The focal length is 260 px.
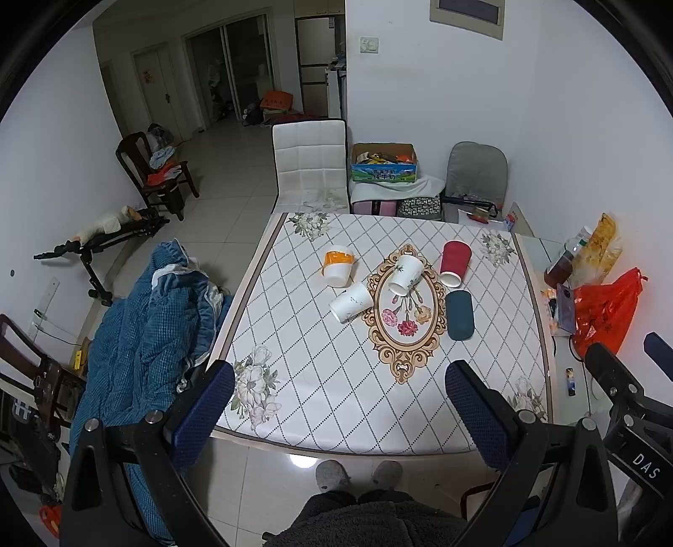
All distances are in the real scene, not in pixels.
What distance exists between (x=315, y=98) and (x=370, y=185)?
9.971ft

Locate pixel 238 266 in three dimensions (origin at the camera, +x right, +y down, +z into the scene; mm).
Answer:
(-696, -130, 1702)

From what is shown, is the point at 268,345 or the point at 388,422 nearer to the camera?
the point at 388,422

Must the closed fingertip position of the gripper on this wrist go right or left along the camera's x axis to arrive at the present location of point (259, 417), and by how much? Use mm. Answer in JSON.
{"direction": "left", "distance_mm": 171}

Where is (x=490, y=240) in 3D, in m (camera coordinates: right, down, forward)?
(0.529, -0.159, 0.782)

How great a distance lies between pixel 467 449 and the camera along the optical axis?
1.410ft

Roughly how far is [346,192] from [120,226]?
1.772m

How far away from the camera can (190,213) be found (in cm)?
213.7

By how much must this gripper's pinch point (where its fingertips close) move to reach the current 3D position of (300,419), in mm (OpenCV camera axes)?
(-81, 248, 358)

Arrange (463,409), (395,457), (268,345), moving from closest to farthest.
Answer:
(463,409) → (395,457) → (268,345)

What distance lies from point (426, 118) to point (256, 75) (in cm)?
363.7

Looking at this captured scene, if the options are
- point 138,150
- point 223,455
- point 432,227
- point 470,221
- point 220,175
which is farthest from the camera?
point 220,175

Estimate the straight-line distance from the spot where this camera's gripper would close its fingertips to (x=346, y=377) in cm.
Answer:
44.5

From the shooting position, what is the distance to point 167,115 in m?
2.943

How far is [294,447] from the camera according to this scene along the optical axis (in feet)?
1.549

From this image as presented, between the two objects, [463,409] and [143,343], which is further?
[143,343]

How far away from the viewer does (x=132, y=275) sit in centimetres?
170.8

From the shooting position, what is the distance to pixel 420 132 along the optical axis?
3.992ft

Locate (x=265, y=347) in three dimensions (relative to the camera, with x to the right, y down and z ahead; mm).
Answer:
(-176, 149, 589)

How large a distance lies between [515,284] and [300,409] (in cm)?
70.9

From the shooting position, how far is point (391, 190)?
1301 millimetres

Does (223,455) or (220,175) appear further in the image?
(220,175)

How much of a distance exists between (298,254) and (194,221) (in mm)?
1842

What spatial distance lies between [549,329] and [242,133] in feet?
14.153

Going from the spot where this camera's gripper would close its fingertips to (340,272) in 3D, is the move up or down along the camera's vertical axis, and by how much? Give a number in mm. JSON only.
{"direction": "up", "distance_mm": 69}

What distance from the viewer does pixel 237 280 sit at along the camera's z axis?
162.8cm

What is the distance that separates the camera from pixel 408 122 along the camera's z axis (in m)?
1.182
